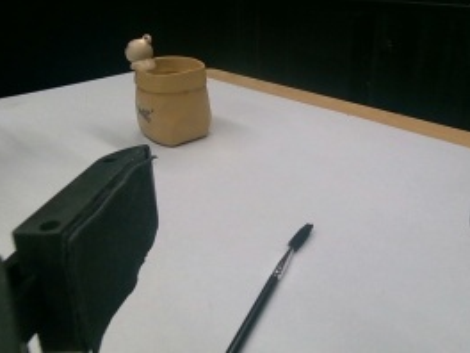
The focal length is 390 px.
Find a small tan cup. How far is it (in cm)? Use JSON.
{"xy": [171, 102], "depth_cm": 38.2}
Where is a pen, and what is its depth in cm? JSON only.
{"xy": [298, 241], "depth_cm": 25.8}
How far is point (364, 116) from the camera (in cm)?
54.5
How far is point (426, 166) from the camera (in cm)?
36.9
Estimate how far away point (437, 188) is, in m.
0.33
